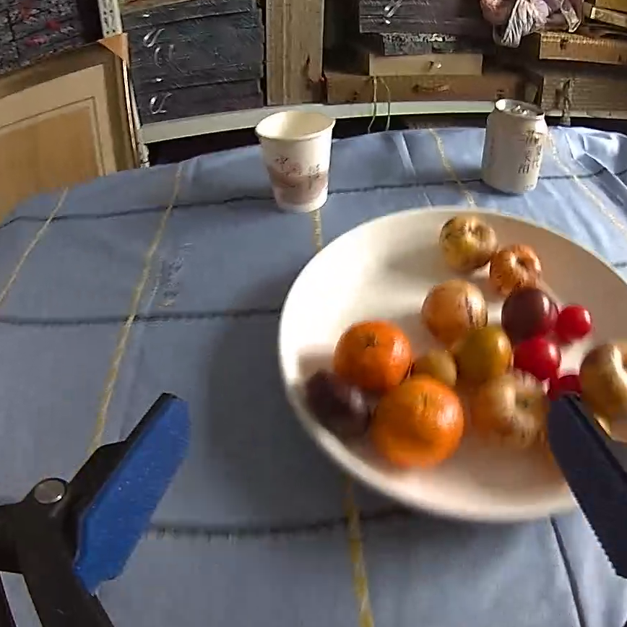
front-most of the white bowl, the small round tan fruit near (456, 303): small round tan fruit
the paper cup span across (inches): 2.4
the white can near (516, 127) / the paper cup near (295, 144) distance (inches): 8.5
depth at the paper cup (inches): 14.7
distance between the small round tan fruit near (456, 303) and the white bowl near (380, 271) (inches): 3.2
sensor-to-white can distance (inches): 16.1
